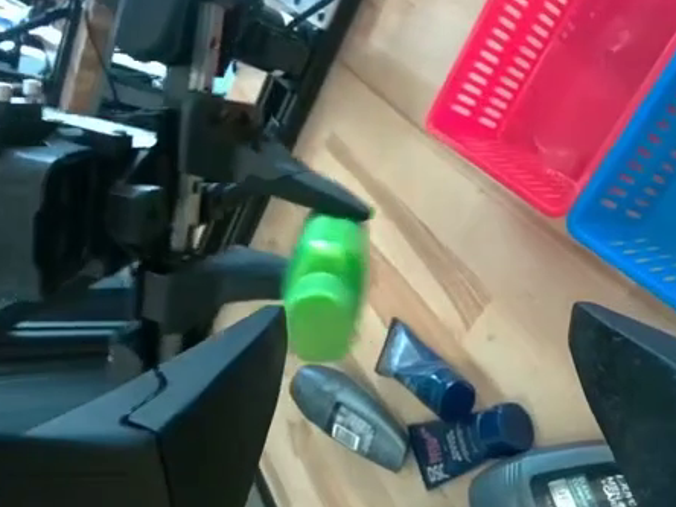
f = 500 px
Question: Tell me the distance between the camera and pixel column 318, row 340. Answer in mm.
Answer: As far as I can tell, pixel column 318, row 340 is 164 millimeters from the camera.

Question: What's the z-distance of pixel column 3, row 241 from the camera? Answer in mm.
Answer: In this image, the depth of pixel column 3, row 241 is roughly 167 millimeters.

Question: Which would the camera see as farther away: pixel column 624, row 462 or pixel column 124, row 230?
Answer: When pixel column 624, row 462 and pixel column 124, row 230 are compared by camera distance, the farther is pixel column 124, row 230.

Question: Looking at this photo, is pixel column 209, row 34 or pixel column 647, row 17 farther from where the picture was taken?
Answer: From the camera's viewpoint, the farther of pixel column 209, row 34 and pixel column 647, row 17 is pixel column 647, row 17.

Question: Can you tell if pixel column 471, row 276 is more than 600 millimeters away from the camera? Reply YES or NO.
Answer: NO

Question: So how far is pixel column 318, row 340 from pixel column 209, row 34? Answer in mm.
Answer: Pixel column 318, row 340 and pixel column 209, row 34 are 131 millimeters apart.

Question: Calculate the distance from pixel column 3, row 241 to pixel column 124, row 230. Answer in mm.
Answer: Measured in 3D, the distance from pixel column 3, row 241 to pixel column 124, row 230 is 44 millimeters.

